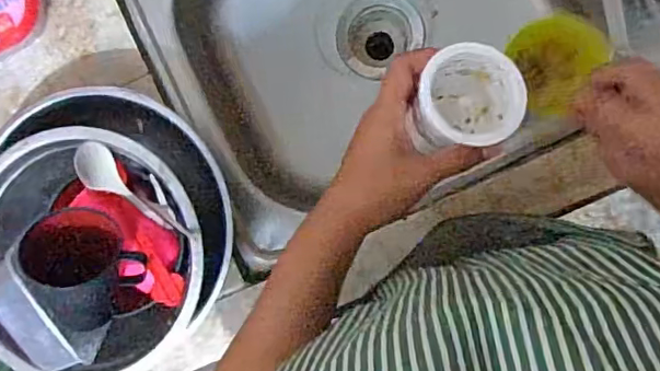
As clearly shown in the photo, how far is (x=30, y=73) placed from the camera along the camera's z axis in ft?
2.128

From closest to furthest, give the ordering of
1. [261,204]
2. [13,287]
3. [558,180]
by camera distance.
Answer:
[13,287] → [558,180] → [261,204]

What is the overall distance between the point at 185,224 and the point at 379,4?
40.6cm

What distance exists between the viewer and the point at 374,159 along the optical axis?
44.2 cm

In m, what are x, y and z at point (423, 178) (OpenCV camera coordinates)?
(0.066, -0.005, 0.443)

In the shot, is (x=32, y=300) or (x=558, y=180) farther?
(x=558, y=180)

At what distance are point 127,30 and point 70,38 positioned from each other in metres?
0.065

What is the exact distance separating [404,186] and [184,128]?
22.9 centimetres

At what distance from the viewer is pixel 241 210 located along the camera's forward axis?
0.653 meters

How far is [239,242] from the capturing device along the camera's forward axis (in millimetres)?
650

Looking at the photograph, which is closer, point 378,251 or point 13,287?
point 13,287

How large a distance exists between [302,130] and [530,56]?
0.351 m

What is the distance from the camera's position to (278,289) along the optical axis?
43.5 cm

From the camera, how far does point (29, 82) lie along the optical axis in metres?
0.651

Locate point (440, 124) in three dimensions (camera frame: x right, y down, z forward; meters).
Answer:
(0.079, -0.045, 0.439)

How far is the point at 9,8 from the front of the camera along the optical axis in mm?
590

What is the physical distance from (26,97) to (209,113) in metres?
0.206

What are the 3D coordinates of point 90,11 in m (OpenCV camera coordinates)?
(-0.265, -0.192, 0.642)

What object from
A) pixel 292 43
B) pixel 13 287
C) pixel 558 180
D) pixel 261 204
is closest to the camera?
pixel 13 287

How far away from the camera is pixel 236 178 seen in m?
0.654

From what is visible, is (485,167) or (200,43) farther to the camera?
(200,43)

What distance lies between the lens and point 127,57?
646 millimetres

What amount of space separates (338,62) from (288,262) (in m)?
0.431
